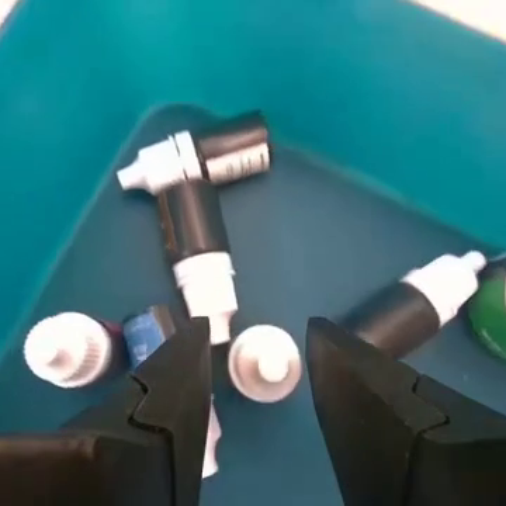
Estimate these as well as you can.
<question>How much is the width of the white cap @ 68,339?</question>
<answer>20 mm</answer>
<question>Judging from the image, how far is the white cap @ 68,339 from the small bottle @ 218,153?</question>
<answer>70 mm</answer>
